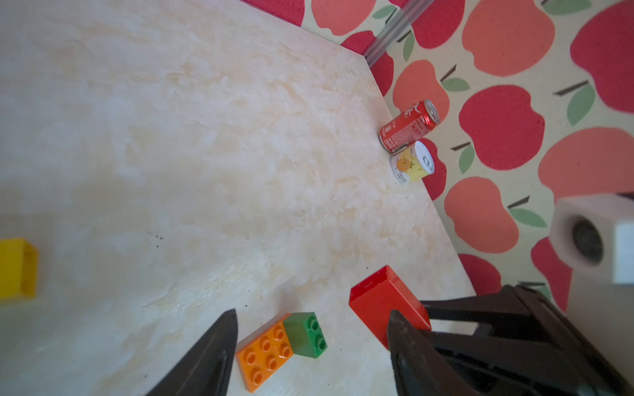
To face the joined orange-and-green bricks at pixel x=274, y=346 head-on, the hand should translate 0.037 m left and 0.133 m down.
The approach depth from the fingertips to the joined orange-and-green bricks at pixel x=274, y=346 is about 0.066 m.
